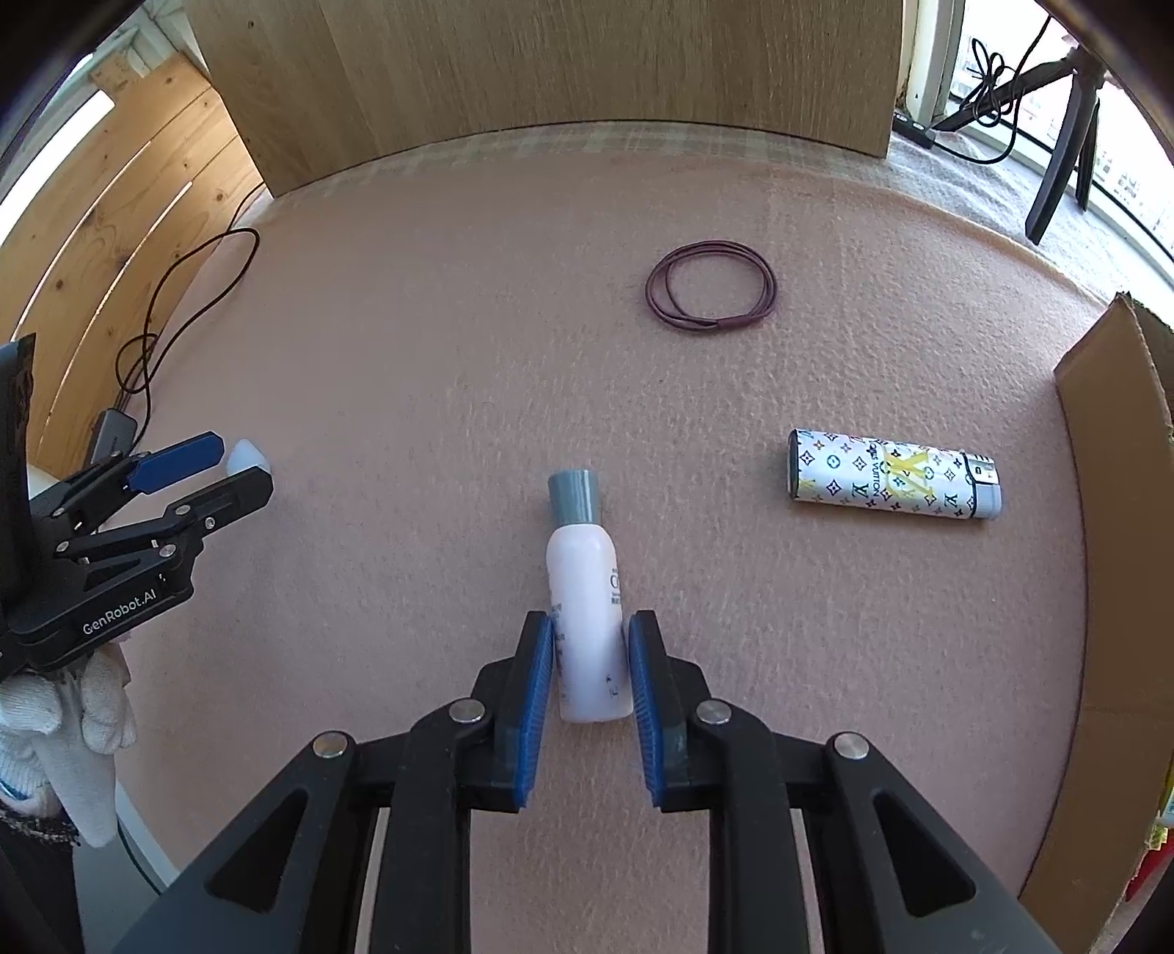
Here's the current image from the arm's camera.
Query: Dragging the patterned lighter to the right in the image: toward the centre or away from the centre? Return JSON.
Result: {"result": "away from the centre"}
Query: After spinning the image a full circle, would the patterned lighter lie right or left of centre? Return JSON.
Result: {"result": "right"}
